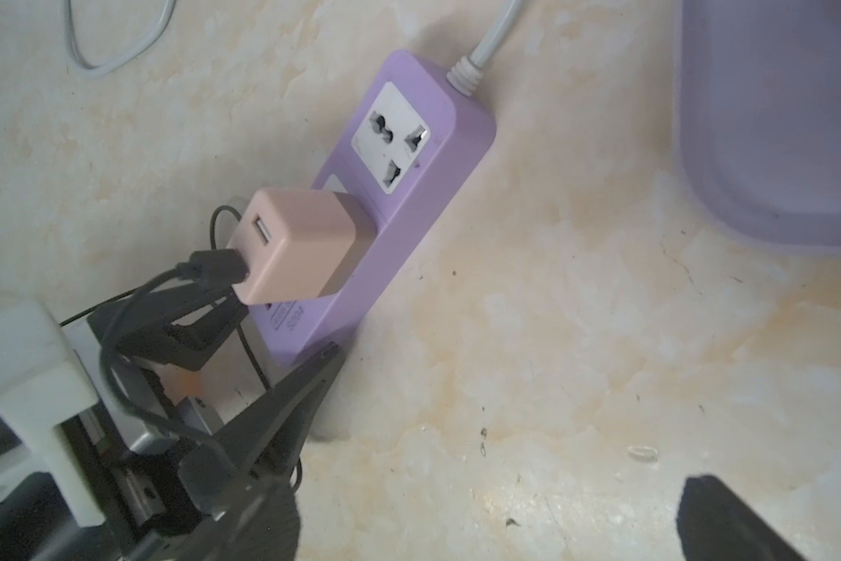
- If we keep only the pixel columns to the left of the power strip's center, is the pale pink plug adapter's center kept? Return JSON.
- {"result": "yes"}
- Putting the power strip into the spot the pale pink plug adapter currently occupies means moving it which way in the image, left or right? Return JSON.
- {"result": "left"}
